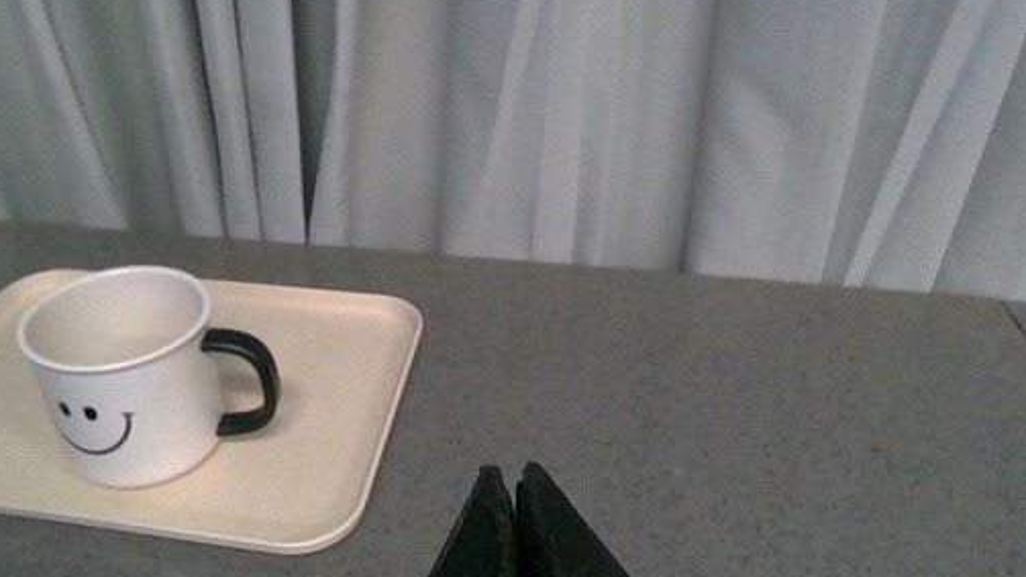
Query: Of the two sideways gaps around the mug, is the gap to the left border the larger one?
Result: no
Query: Splitting the photo down the middle, which half would be safe to throw away if the handle is needed, left or right?
Result: right
Query: To put the mug at the image centre by turning the camera, should the camera turn left or right?
Result: left
Query: For the handle to come early in a sideways sweep across the picture, which side should the sweep start on, left or right?
Result: left
